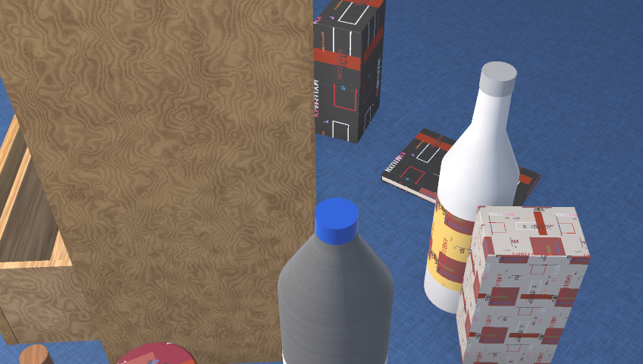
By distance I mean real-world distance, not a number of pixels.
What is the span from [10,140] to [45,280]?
0.565 ft

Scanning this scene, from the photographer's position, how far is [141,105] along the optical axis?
52.6cm

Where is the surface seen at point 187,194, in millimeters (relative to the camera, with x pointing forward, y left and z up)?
(590, 109, -10)

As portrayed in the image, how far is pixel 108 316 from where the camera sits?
0.697 m

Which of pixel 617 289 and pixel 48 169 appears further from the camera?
pixel 617 289

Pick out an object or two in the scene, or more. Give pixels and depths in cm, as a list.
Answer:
- bottle [335, 294]: 50.5 cm

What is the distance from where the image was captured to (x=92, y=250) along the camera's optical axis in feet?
2.071

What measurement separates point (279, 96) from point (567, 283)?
0.331 m

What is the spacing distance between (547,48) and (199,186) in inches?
31.70

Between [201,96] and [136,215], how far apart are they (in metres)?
0.139

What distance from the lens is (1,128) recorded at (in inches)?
41.43

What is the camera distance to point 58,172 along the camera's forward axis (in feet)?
1.860

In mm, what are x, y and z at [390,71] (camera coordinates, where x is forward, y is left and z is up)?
(1150, -109, 176)

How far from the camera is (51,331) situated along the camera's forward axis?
753mm

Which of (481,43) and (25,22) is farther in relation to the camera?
(481,43)

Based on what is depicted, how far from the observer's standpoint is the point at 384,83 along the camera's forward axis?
44.39 inches

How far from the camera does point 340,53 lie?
3.049 ft
